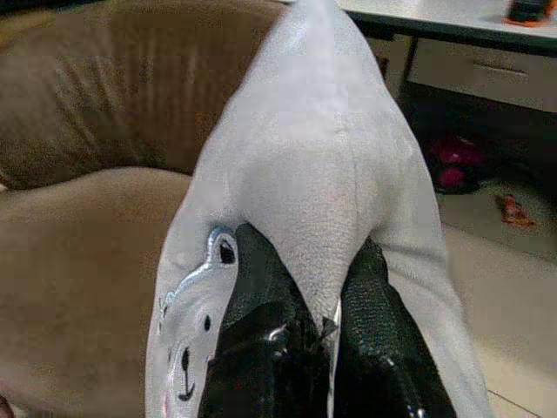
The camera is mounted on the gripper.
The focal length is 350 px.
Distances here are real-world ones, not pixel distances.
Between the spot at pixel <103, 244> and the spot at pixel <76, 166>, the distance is 29.5 cm.
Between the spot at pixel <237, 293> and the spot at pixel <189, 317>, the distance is 6.9 cm.
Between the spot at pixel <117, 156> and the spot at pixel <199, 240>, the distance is 79.7 cm.
